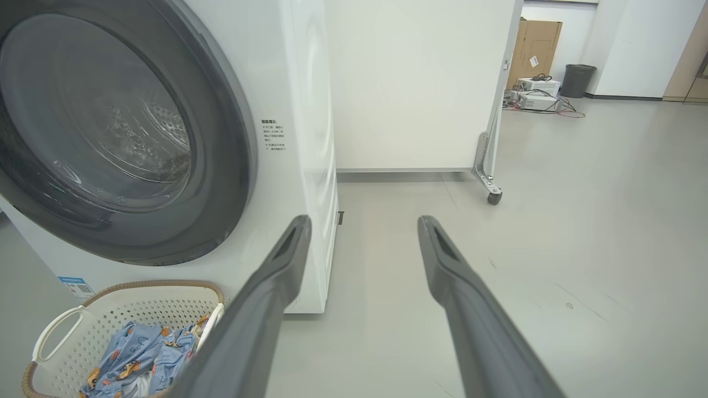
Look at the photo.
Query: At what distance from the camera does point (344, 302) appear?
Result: 66.5cm.
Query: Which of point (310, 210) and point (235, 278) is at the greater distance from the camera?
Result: Point (235, 278).
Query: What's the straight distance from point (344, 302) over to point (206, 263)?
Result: 32.2cm.
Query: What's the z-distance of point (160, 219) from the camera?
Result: 43.3cm.
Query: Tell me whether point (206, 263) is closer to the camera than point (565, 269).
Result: Yep.
